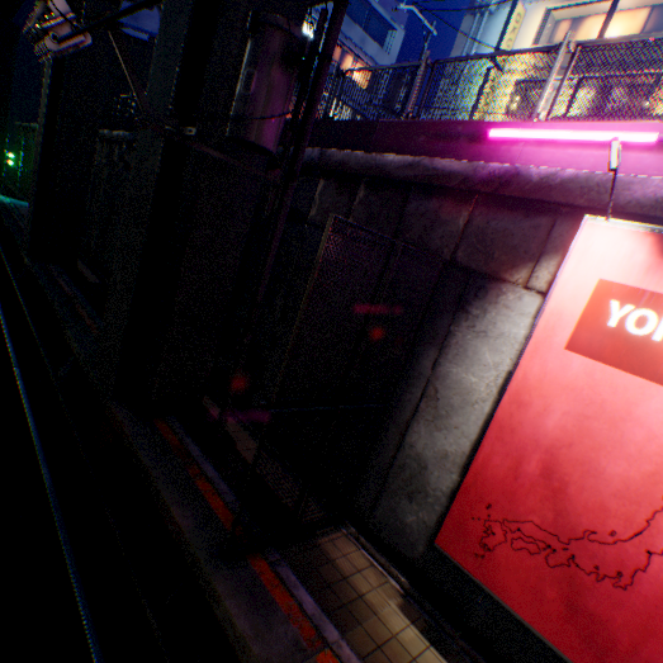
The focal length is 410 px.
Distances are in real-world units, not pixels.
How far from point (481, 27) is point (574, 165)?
68.1 ft

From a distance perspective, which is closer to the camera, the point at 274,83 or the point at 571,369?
the point at 571,369

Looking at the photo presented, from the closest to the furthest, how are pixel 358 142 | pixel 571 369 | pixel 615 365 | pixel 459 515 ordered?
pixel 615 365 → pixel 571 369 → pixel 459 515 → pixel 358 142

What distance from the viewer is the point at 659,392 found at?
3.91 metres

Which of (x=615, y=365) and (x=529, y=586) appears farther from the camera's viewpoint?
(x=529, y=586)

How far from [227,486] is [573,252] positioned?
6.35 meters

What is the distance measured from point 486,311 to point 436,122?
352 cm

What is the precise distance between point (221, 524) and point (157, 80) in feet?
27.4

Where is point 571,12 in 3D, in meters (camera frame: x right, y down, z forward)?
(10.63, -14.13, 19.33)

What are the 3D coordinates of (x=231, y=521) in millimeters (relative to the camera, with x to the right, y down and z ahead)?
(-1620, 3084, 6324)

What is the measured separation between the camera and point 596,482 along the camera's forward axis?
416 centimetres

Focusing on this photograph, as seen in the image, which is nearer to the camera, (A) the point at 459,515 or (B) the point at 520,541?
(B) the point at 520,541

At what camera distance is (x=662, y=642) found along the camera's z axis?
366cm

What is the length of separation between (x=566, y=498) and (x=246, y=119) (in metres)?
6.06

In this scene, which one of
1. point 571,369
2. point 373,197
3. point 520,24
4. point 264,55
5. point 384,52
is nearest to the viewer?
point 571,369

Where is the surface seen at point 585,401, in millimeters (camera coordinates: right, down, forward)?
(2656, 747, 4312)

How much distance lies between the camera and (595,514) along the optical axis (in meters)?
4.13

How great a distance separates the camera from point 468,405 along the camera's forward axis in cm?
590

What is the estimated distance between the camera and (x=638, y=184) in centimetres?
463

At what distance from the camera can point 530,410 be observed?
4673mm

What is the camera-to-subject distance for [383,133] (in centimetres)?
797

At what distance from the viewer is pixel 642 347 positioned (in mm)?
4042

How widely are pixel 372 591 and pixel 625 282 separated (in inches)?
207
